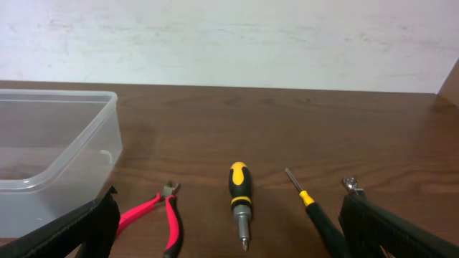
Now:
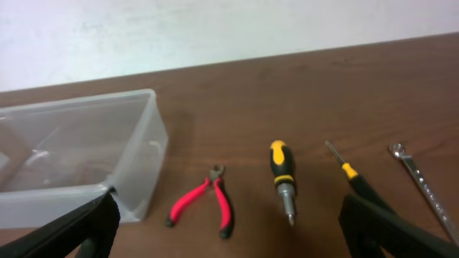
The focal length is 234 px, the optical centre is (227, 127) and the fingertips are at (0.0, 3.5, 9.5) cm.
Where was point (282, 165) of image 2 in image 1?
[241, 186]
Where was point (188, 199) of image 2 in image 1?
[134, 214]
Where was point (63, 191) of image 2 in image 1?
out of view
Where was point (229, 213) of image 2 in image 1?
[177, 232]
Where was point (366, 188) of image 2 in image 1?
[321, 215]
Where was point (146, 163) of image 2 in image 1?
[92, 171]
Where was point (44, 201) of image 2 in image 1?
out of view
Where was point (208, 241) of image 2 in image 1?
out of view
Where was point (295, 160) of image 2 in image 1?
[254, 183]
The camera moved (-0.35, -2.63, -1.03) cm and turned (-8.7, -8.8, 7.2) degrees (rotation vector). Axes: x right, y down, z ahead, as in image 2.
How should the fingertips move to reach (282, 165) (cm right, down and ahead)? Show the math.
Same point in image 1: (241, 186)
Lens distortion: small
With the camera's turn undone = (241, 186) rotated by (8.7, 8.8, -7.2) degrees = (282, 146)
Shift in y = 146 - 165 = -19 px
Pixels from centre = 146 - 127 = 19 px
Depth = (focal length · move down - pixels from centre · move ahead) / shift = (234 · (-2.63) - 19 · (-1.03)) / (-19) = (-615.42 - (-19.57)) / (-19) = -595.85 / (-19) = 31.4 cm
Right of the camera = (x - centre x) · depth / focal length = (282 - 227) · 31.4 / 234 = 7.4 cm
Down from the camera = (y - centre y) · depth / focal length = (165 - 127) · 31.4 / 234 = 5.1 cm
From the fingertips = (right, down, depth) - fingertips = (7.4, 5.1, 31.4) - (0.0, 3.5, 9.5) = (7.4, 1.6, 21.9) cm
Would closing now pinch that exact spot? no
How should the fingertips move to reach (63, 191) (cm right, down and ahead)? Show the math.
Same point in image 1: out of view, so can't triangulate
Depth by eye ≈ 24.9 cm
Right of the camera ≈ -17.7 cm
Down from the camera ≈ 6.9 cm
From the fingertips = (right, down, depth) - fingertips = (-17.7, 6.9, 24.9) - (0.0, 3.5, 9.5) = (-17.7, 3.4, 15.4) cm
Would closing now pinch that exact spot? no
